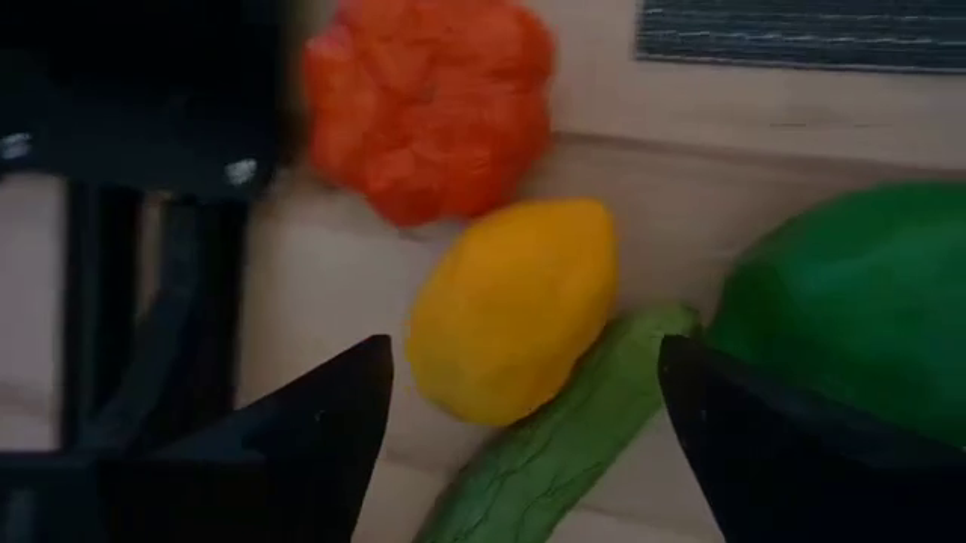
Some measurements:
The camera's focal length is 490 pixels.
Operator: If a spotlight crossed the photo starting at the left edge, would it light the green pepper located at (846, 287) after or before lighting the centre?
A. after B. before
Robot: A. after
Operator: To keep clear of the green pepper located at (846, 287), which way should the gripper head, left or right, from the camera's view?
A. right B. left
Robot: B. left
